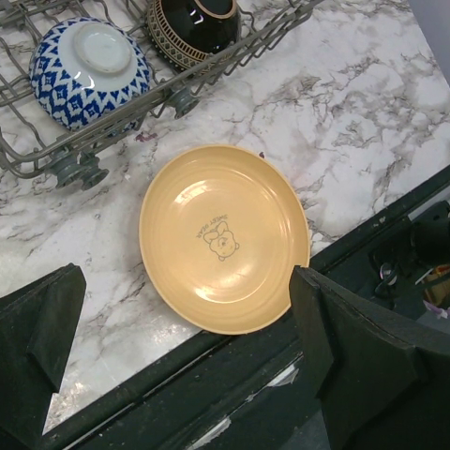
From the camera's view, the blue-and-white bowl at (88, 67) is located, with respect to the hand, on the left.
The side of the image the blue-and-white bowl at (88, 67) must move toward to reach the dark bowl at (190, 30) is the right.
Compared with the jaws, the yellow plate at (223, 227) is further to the right in the image.
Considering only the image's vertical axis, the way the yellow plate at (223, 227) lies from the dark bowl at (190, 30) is down.
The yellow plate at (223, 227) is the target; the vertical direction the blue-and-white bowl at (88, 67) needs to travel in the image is down.
